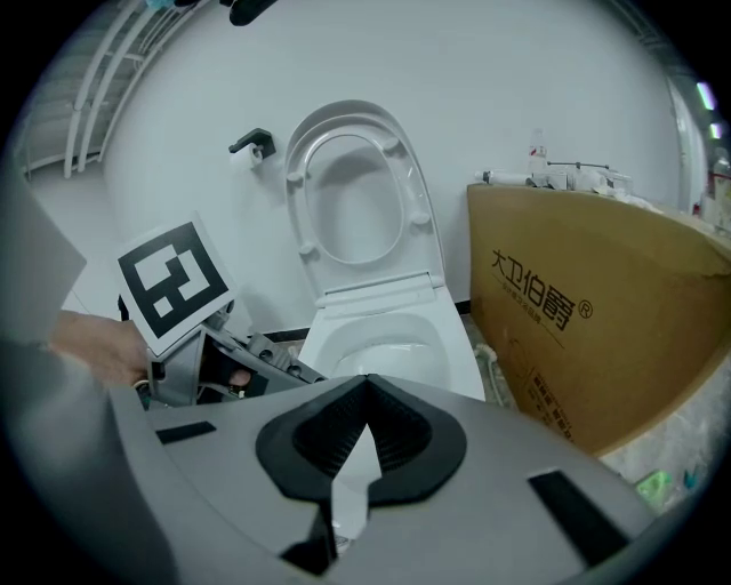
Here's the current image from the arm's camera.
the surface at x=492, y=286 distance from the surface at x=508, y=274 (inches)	5.1
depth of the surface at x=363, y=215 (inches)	17.9
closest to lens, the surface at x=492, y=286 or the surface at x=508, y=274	surface at x=508, y=274
